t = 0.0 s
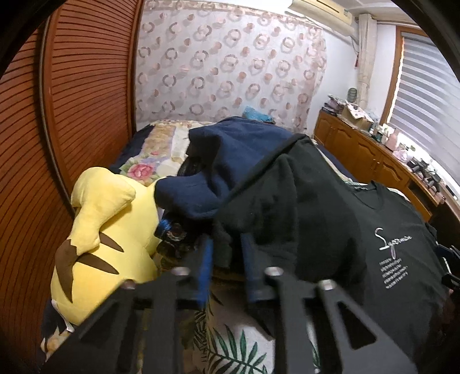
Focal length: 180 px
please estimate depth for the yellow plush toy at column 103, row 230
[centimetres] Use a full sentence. The estimated depth of the yellow plush toy at column 103, row 230 from the camera is 25.0 centimetres.
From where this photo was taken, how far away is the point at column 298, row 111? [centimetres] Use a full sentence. From where the picture was taken, the point at column 298, row 111 is about 191.5 centimetres away.
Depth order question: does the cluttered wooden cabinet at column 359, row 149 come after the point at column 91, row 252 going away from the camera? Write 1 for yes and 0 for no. 1
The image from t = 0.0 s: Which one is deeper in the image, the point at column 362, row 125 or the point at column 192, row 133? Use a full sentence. Ranking the point at column 192, row 133 and the point at column 362, row 125 by depth, the farther comes out as the point at column 362, row 125.
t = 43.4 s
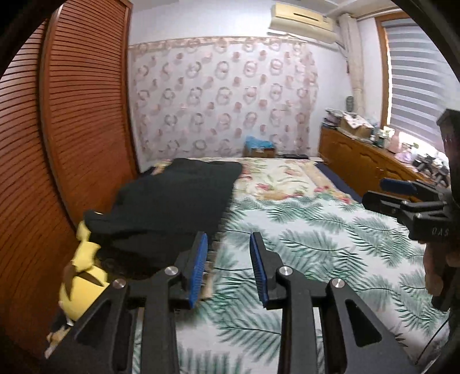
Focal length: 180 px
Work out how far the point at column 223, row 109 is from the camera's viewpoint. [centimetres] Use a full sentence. The distance between the lens and the point at column 223, row 109 is 186.0 centimetres.
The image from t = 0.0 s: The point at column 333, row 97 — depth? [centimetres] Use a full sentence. Looking through the camera, the point at column 333, row 97 is about 165.5 centimetres away.
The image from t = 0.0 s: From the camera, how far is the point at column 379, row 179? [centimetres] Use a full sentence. The point at column 379, row 179 appears at a camera distance of 115.2 centimetres.
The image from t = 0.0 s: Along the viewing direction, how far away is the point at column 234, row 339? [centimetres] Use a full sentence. The camera is separated from the point at column 234, row 339 by 10.6 centimetres.
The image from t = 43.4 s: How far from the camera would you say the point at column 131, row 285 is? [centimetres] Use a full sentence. Measured from the camera, the point at column 131, row 285 is 6.7 centimetres away.
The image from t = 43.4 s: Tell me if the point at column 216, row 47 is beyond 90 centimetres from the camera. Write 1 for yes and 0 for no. 1
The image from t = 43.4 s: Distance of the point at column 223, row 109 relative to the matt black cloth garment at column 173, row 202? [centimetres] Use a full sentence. The real-world distance between the matt black cloth garment at column 173, row 202 and the point at column 223, row 109 is approximately 189.5 centimetres.
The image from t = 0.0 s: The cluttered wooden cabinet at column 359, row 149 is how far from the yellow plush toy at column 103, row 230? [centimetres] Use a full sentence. The real-world distance between the yellow plush toy at column 103, row 230 and the cluttered wooden cabinet at column 359, row 149 is approximately 195.8 centimetres.
